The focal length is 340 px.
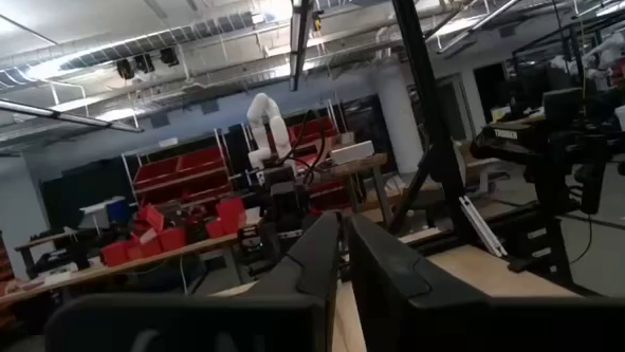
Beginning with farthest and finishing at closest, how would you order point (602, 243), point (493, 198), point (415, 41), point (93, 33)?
point (93, 33)
point (493, 198)
point (602, 243)
point (415, 41)

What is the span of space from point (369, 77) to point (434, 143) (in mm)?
4217

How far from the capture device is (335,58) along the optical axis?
4.663m

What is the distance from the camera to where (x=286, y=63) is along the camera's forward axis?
4.649 meters

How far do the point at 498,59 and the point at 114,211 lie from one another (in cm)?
505.8

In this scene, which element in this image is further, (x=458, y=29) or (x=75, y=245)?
(x=458, y=29)

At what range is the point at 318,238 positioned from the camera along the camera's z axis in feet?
0.280

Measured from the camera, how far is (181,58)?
13.338ft

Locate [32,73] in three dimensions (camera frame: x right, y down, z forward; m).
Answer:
(-2.839, -1.041, 3.470)

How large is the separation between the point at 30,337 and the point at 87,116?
2497 millimetres

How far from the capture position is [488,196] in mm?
2578

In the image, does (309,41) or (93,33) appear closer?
(93,33)

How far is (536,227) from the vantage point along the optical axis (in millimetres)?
756

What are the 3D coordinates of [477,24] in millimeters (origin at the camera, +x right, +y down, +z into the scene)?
(2217, -2031, 4507)

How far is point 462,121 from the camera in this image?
4481 mm

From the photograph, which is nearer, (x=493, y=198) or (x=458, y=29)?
(x=493, y=198)

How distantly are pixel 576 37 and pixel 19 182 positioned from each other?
695.9 cm

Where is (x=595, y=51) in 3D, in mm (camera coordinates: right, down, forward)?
(3039, -1338, 3567)

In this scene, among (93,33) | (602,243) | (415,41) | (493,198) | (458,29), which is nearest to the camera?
(415,41)

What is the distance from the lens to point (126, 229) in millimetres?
2394

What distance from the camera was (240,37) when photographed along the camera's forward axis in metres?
4.119

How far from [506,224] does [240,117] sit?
419.3 centimetres

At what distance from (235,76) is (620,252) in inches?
164.20
